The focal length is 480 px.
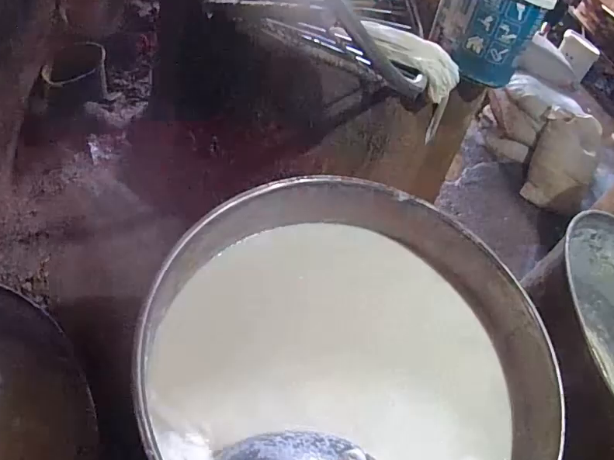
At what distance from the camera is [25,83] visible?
164.6 cm

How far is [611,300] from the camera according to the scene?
1.468 metres

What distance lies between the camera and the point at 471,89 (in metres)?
1.331

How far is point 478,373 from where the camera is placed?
895mm

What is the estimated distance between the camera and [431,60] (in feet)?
3.793

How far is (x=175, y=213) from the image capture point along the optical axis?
168.3cm

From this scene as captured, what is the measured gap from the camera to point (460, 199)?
91.28 inches

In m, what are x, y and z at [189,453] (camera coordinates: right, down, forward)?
(-0.178, 0.345, 0.669)

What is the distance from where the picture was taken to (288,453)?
1.962 ft

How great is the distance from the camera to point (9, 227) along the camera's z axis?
4.900 ft
